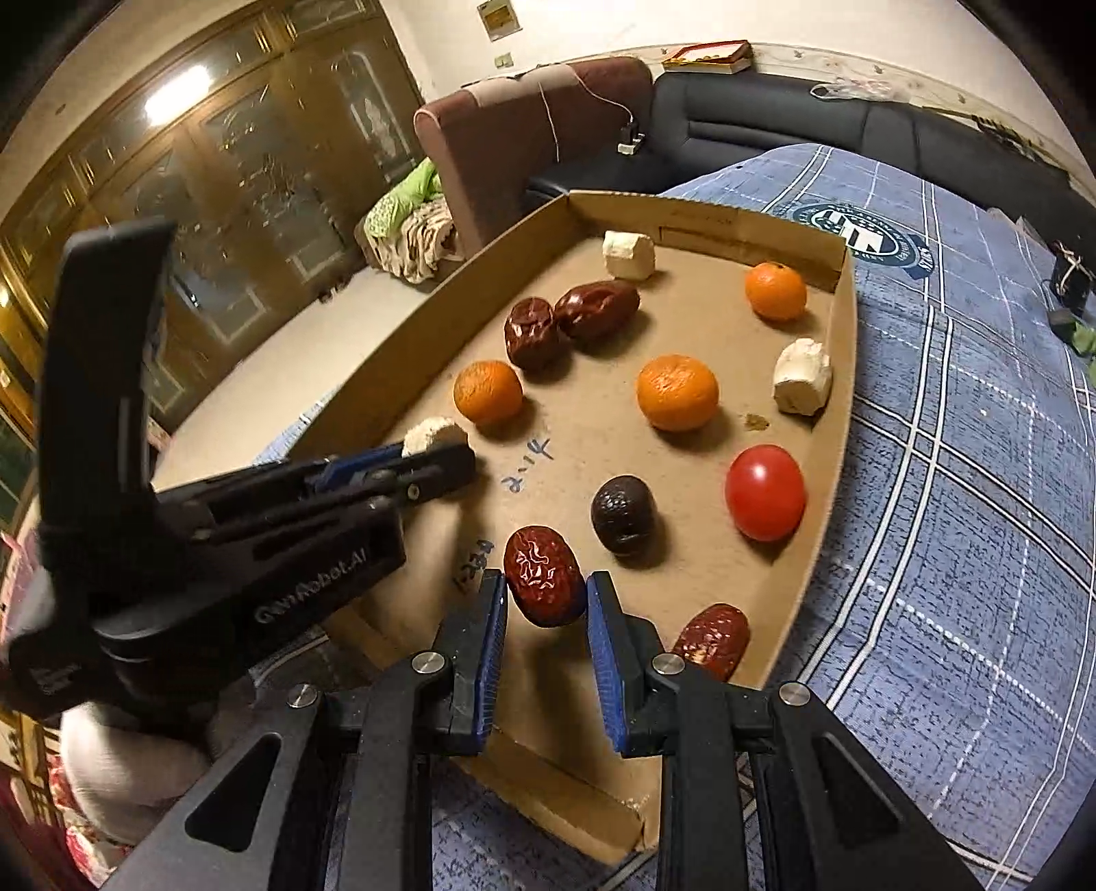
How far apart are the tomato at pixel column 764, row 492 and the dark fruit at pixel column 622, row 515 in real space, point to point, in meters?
It's about 0.047 m.
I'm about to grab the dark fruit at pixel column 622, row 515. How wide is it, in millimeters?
roughly 21 mm
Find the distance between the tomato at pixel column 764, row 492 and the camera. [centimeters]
Approximately 12.0 cm.
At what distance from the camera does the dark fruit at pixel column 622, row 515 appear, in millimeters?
It's about 131 mm away.
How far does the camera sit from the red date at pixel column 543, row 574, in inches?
I'd estimate 4.7 in.
